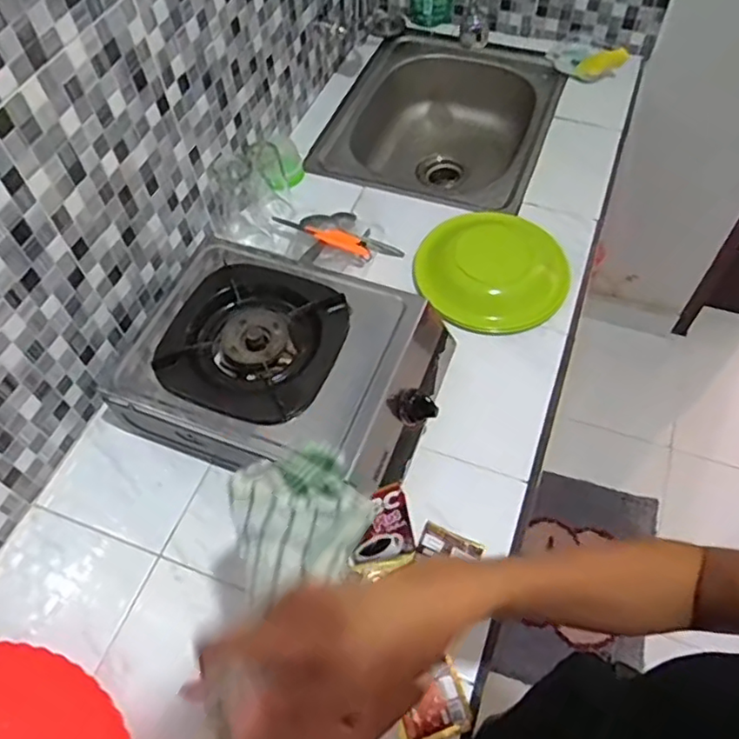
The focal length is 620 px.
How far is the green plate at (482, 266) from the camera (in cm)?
95.5
